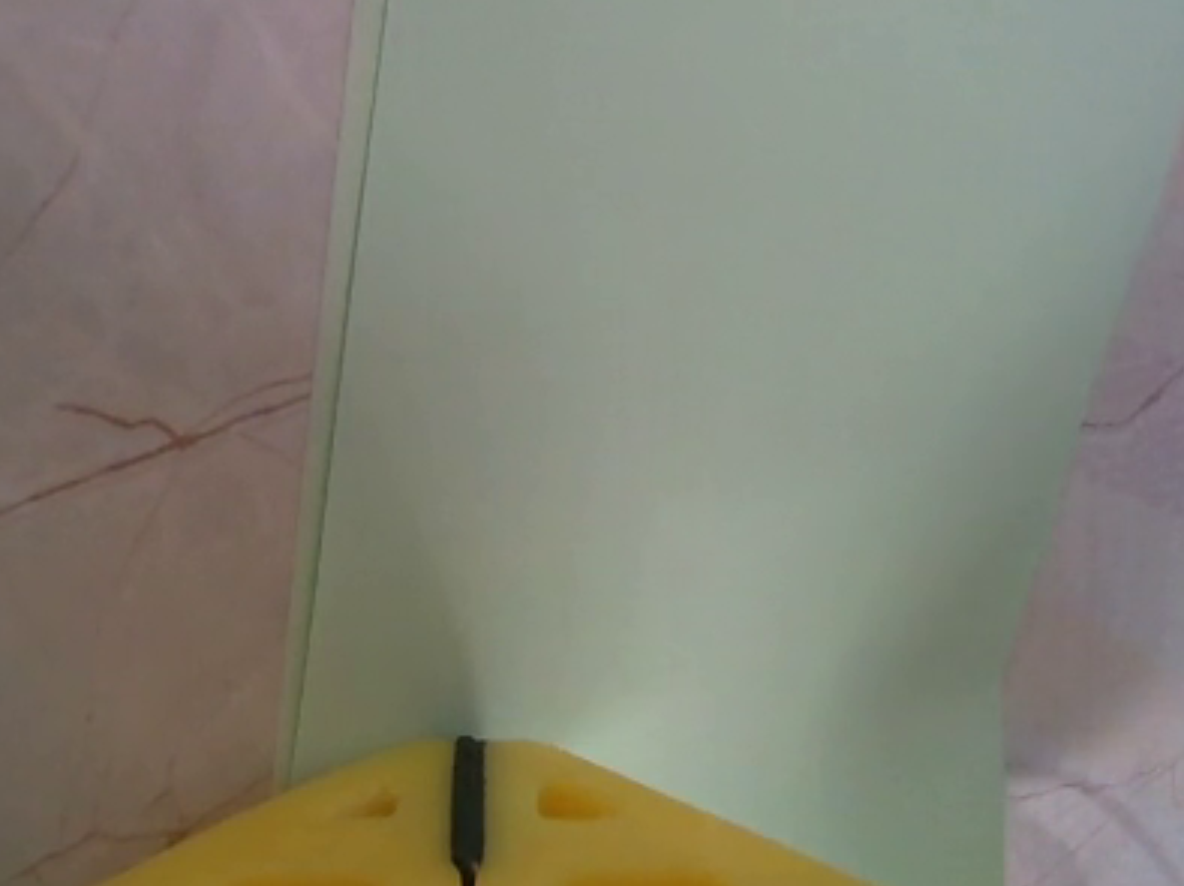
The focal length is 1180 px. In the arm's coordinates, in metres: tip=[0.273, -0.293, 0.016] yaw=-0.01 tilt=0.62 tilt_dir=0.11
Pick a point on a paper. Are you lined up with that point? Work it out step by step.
Paper: at (776, 238)
Going straight down, the gripper lands at: (450, 790)
Offset right in the picture ≈ 0.031 m
Offset up in the picture ≈ 0.040 m
Picture right, in the arm's axes = (cos(yaw), sin(yaw)) = (cos(-0.01), sin(-0.01)) = (1.000, -0.010)
Picture up, in the arm's axes = (-sin(yaw), cos(yaw)) = (0.010, 1.000)
Move = offset right * picture right + offset up * picture up = 0.031 * (1.000, -0.010) + 0.040 * (0.010, 1.000) = (0.031, 0.040) m
New position = tip + move = (0.273, -0.293) + (0.031, 0.040) = (0.304, -0.253) m
Distance to move = sqrt(0.031^2 + 0.040^2) = 0.051 m
Lined up (within 0.02 m)? 0.051 >= 0.02, so no
